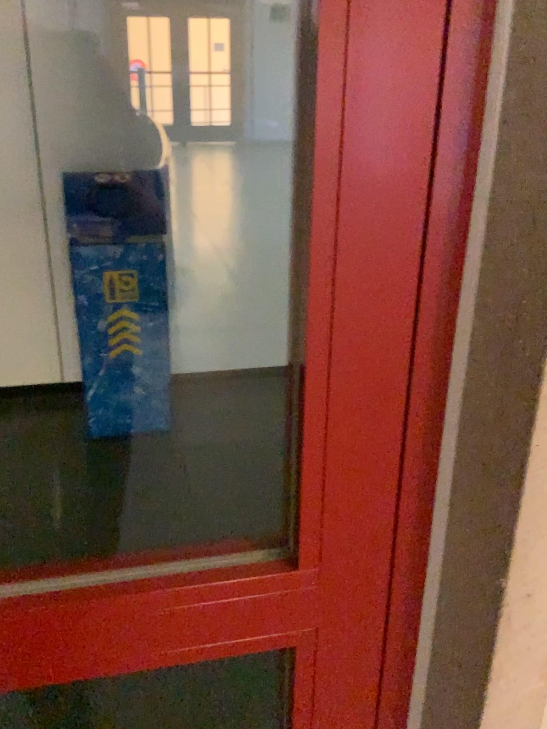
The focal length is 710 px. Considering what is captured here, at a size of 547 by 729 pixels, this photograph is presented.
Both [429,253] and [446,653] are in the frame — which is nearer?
[429,253]

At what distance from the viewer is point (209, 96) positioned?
9.92 ft

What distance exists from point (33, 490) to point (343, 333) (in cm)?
234

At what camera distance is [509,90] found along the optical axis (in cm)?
52

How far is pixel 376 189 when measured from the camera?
54 cm

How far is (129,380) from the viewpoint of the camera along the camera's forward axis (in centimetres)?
288

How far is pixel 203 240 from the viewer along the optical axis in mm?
3271

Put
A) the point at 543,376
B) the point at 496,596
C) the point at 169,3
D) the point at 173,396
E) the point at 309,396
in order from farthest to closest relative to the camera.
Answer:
the point at 173,396 > the point at 169,3 > the point at 496,596 > the point at 309,396 > the point at 543,376

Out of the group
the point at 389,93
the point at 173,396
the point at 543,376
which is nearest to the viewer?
the point at 389,93

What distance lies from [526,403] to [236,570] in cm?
30

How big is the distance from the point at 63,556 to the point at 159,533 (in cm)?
33

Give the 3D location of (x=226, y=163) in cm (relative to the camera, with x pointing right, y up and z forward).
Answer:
(-21, 90, 316)

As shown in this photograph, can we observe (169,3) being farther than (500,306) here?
Yes

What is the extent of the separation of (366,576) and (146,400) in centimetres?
234

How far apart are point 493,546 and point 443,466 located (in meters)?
0.08

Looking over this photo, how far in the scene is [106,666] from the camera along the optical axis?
666 millimetres

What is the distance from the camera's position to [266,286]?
11.4 ft

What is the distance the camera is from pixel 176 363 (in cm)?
350

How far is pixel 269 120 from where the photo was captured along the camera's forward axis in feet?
10.3

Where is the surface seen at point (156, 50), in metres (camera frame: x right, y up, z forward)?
(-0.48, 1.29, 2.89)

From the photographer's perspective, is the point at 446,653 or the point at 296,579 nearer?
the point at 296,579

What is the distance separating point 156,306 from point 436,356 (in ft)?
5.31

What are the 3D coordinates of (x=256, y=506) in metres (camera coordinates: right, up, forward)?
(-0.06, -0.53, 2.67)
